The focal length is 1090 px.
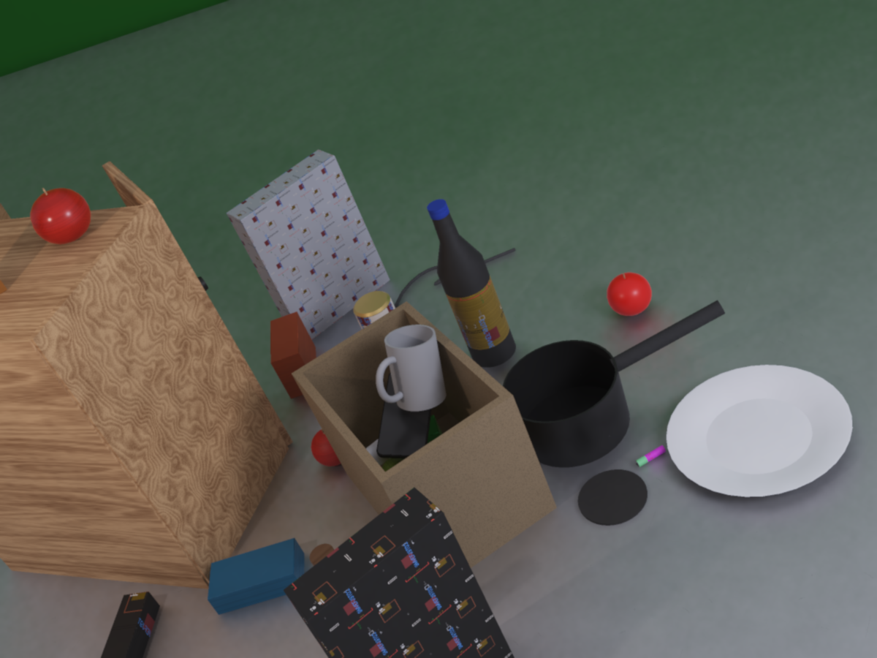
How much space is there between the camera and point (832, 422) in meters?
1.444

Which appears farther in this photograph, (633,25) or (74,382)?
(633,25)

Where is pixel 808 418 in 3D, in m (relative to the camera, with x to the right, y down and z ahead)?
(0.502, 0.121, 1.474)

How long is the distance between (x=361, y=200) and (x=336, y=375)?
0.828m

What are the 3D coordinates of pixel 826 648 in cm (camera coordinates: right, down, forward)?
(43.5, 35.8, 122.0)

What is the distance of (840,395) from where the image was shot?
1.467 metres

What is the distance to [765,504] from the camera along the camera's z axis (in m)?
1.395

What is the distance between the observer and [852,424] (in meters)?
1.448

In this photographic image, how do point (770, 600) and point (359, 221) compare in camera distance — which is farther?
point (359, 221)

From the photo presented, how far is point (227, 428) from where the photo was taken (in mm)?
1644

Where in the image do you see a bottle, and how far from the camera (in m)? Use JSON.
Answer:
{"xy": [471, 292], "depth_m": 1.685}

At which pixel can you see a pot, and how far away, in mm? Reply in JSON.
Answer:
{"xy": [579, 386], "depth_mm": 1669}

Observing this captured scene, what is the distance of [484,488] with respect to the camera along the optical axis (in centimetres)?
142.1

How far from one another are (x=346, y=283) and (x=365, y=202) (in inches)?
14.53

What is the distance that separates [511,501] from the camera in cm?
145.7

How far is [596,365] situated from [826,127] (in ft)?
2.401

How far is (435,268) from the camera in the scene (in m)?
2.045

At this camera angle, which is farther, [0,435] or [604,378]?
[604,378]

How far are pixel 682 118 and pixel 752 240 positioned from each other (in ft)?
1.492
